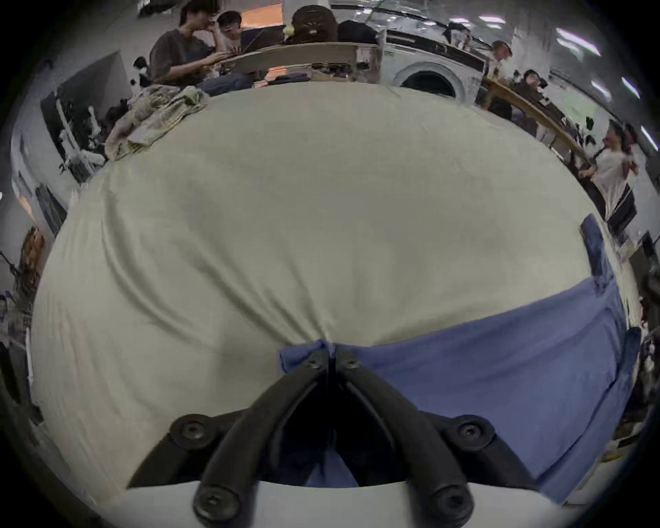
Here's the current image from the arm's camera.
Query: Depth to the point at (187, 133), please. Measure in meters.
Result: about 0.257 m
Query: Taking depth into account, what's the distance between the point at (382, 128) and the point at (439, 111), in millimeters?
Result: about 262 mm
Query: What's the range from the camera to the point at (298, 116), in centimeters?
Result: about 24.3 cm
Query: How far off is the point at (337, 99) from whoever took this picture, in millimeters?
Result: about 300 mm
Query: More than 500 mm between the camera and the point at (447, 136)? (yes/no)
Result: no
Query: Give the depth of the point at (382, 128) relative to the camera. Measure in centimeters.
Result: about 22.3 cm
